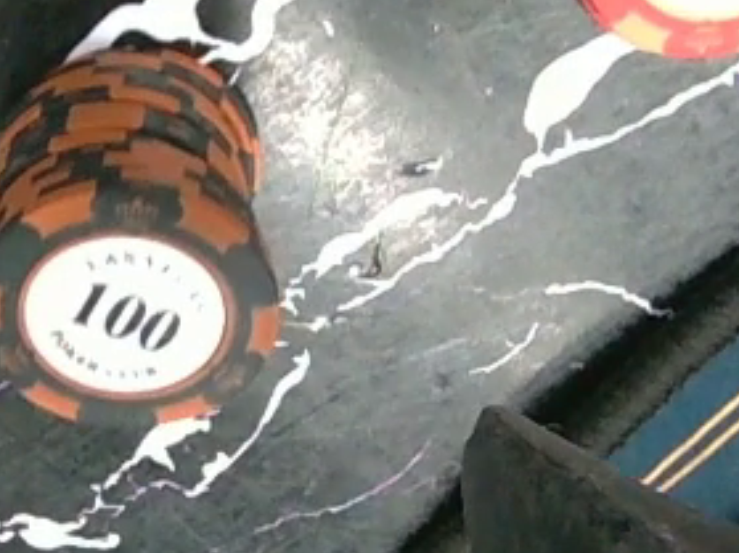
From this vantage point, how far off is pixel 282,78? Report lengths in centimeters.

About 17.5 centimetres

Work out how far pixel 340,83 is from pixel 176,448. Report lengths in centimeters.

About 8.3 centimetres

in the picture how much farther away pixel 340,83 is than pixel 695,538
Report lengths in centimeters.

About 7.5 centimetres

How much distance separates the camera from pixel 311,366? Report lengths in centimeters.

About 21.2 centimetres

